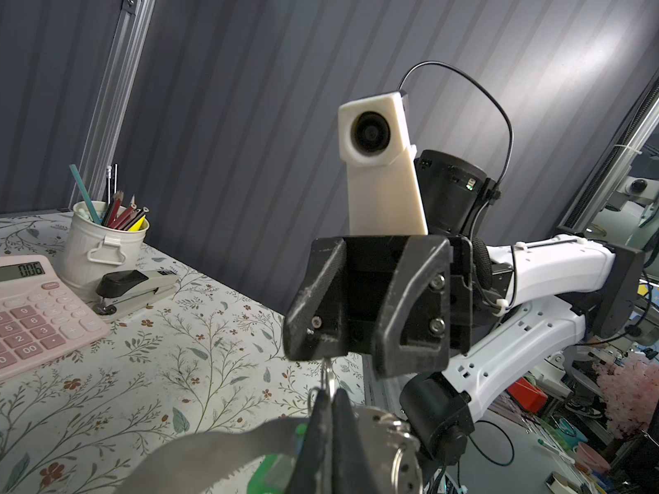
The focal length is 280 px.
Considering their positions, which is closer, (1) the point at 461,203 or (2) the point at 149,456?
(1) the point at 461,203

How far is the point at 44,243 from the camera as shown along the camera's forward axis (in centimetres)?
47.5

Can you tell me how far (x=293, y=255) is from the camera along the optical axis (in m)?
0.666

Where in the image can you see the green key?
(275,466)

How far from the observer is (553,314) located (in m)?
0.372

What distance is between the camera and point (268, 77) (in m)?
0.591

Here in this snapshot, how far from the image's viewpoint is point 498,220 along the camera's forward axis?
630 mm

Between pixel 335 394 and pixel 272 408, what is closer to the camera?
pixel 335 394

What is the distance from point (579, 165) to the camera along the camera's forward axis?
600mm

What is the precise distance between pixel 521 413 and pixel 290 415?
0.725 m

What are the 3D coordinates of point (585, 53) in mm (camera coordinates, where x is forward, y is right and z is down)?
(557, 518, -366)

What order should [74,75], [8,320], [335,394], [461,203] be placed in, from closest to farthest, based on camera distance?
[335,394] → [461,203] → [8,320] → [74,75]

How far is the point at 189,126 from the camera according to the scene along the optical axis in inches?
24.42

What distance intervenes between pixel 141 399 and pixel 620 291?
0.585 m

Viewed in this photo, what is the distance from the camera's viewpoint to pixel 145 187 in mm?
653

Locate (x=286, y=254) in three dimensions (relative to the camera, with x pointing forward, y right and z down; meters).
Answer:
(0.666, -0.101, 0.017)

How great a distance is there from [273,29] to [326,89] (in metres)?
0.155

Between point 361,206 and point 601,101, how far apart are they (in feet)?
2.380
